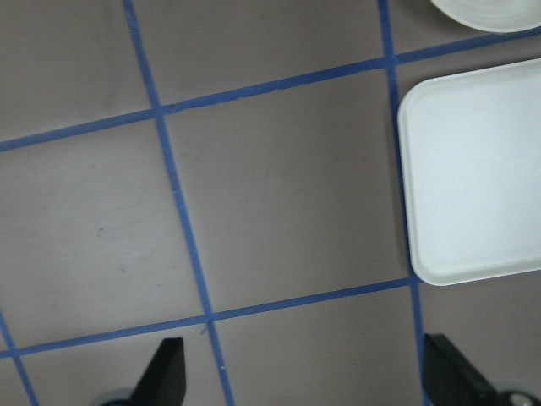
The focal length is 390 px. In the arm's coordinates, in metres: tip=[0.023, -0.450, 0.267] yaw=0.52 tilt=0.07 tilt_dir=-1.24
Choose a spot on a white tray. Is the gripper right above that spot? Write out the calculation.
White tray: at (470, 126)
Going straight down, the gripper lands at: (286, 209)
Gap right in the image ≈ 0.190 m
Gap up in the image ≈ 0.085 m
Image right, in the arm's axes = (cos(yaw), sin(yaw)) = (cos(0.52), sin(0.52)) = (0.868, 0.497)
Image up, in the arm's axes = (-sin(yaw), cos(yaw)) = (-0.497, 0.868)
Move = gap right × image right + gap up × image up = 0.190 × (0.868, 0.497) + 0.085 × (-0.497, 0.868) = (0.123, 0.168) m
New position = tip + move = (0.023, -0.450) + (0.123, 0.168) = (0.146, -0.282) m
Length of the move = √(0.123² + 0.168²) = 0.208 m
Lined up (within 0.02 m)? 0.208 ≥ 0.02, so no
